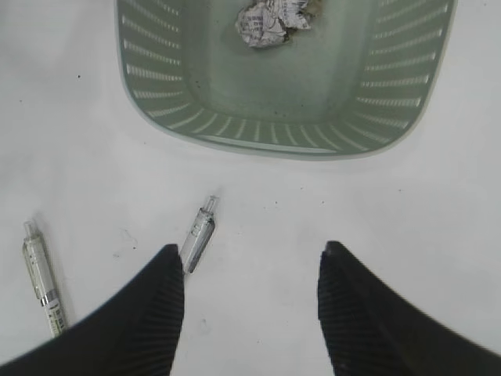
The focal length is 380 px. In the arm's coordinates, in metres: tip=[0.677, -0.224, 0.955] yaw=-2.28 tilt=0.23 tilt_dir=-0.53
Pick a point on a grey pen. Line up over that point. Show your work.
Grey pen: at (34, 246)
Where the gripper would land: (253, 163)
Error right in the picture ≈ -0.158 m
Error up in the picture ≈ -0.060 m
Picture right, in the arm's axes = (cos(yaw), sin(yaw)) = (cos(-2.28), sin(-2.28)) = (-0.651, -0.759)
Picture up, in the arm's axes = (-sin(yaw), cos(yaw)) = (0.759, -0.651)
Move = error right × picture right + error up × picture up = -0.158 × (-0.651, -0.759) + (-0.060) × (0.759, -0.651) = (0.057, 0.159) m
Goal = tip + move = (0.677, -0.224) + (0.057, 0.159) = (0.734, -0.065) m
Distance to move = √(0.057² + 0.159²) = 0.169 m
Lined up to begin with (within 0.02 m)? 0.169 ≥ 0.02, so no
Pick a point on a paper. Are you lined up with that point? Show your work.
Paper: at (264, 23)
Where the gripper would land: (253, 163)
Error right in the picture ≈ 0.008 m
Error up in the picture ≈ 0.092 m
Picture right, in the arm's axes = (cos(yaw), sin(yaw)) = (cos(-2.28), sin(-2.28)) = (-0.651, -0.759)
Picture up, in the arm's axes = (-sin(yaw), cos(yaw)) = (0.759, -0.651)
Move = error right × picture right + error up × picture up = 0.008 × (-0.651, -0.759) + 0.092 × (0.759, -0.651) = (0.065, -0.066) m
Goal = tip + move = (0.677, -0.224) + (0.065, -0.066) = (0.742, -0.290) m
Distance to move = √(0.065² + (-0.066)²) = 0.093 m
Lined up (within 0.02 m)? 0.093 ≥ 0.02, so no
